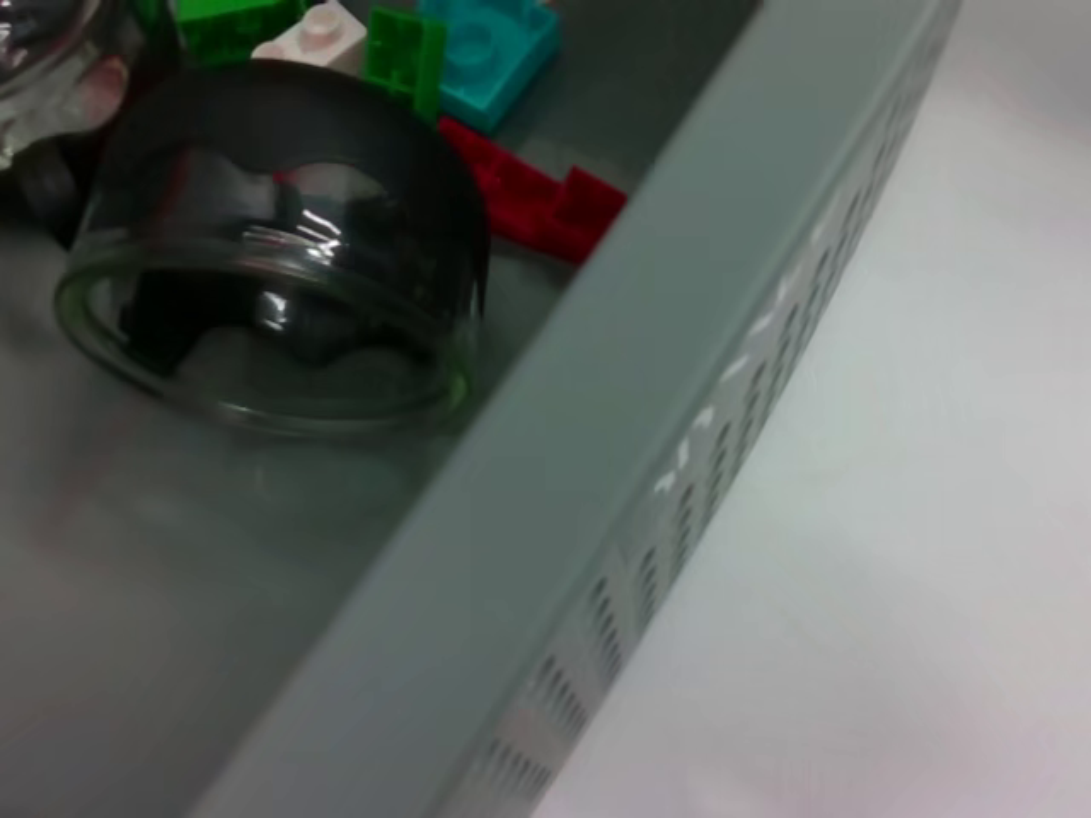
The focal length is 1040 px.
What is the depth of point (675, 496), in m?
0.128
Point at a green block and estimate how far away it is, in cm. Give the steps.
Location: (406, 41)
Endpoints: (366, 61), (443, 69)
Span in pixels = √((443 − 366)² + (69 − 61)²) = 77 px
True span ≈ 1.9 cm
Distance from the camera = focal length × true span ÷ span in pixels = 1040 × 1.9 ÷ 77 = 25.7 cm
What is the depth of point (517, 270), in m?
0.238
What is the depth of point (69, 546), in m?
0.224
